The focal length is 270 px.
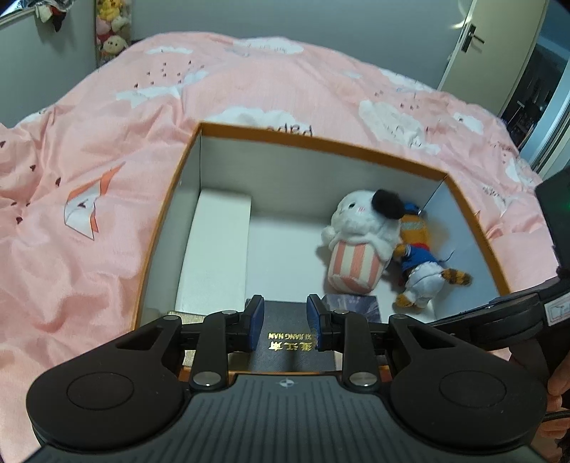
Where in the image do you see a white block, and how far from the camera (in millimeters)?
(217,246), 244 millimeters

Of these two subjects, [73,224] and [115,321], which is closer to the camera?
[115,321]

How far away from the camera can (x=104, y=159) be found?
30.4cm

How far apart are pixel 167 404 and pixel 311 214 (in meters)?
0.29

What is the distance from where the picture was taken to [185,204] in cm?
21.9

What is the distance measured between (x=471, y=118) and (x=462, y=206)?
0.89 meters

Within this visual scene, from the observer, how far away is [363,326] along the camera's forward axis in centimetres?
9.0

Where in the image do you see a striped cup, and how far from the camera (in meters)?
(359, 246), 0.249 meters

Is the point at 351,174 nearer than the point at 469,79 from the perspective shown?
Yes

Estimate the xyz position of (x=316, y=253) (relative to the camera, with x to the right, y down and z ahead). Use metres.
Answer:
(0.034, 0.018, 0.299)

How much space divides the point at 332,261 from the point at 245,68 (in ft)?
1.26

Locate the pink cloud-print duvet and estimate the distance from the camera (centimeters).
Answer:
[107,160], 30.5 centimeters

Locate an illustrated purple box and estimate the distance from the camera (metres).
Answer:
(357, 302), 0.244 metres

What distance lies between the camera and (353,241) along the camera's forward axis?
25.1cm

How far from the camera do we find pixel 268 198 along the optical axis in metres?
0.30

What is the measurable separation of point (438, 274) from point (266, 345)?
185 mm

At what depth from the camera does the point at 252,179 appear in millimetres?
281

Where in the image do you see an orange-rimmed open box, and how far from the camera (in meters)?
[460,222], 0.256 meters

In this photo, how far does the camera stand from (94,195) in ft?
0.87

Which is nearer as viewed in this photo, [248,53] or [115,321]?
[115,321]

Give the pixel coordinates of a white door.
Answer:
[495,46]

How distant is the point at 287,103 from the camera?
0.37 metres

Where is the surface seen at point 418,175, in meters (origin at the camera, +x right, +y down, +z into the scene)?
(0.158, -0.075, 0.283)
